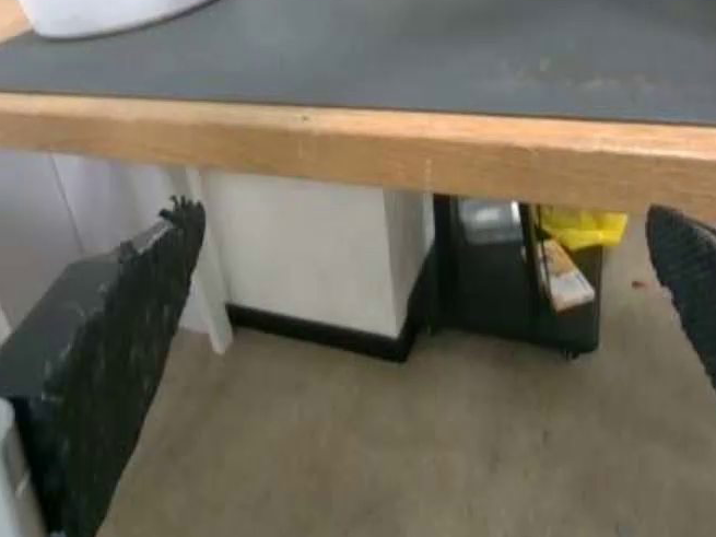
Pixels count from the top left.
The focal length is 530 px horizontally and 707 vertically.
Depth check: which is nearer the camera, pixel (511, 312) or pixel (43, 16)? Answer: Pixel (43, 16).
what depth is pixel (215, 517) at
(in m) Answer: Approximately 1.16 meters.
Tell me the distance from the viewpoint to pixel (279, 475). (in m) Answer: Approximately 1.21 meters.
